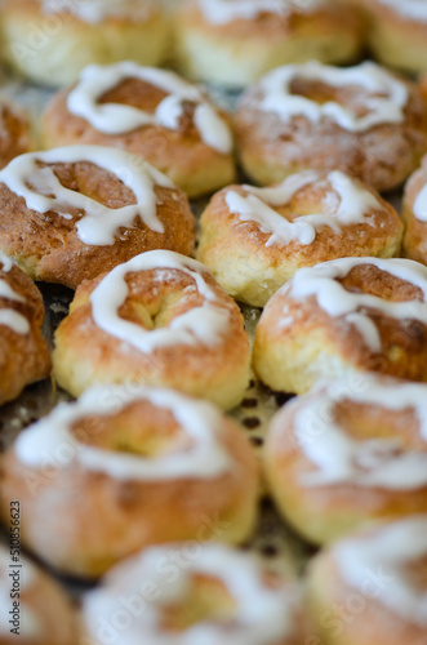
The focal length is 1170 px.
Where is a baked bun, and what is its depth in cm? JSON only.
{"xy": [293, 230], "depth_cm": 43.3}
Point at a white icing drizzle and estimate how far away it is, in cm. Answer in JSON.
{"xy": [128, 463], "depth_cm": 34.4}
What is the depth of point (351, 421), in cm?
36.3
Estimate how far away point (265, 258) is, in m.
0.429
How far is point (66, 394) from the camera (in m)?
0.398
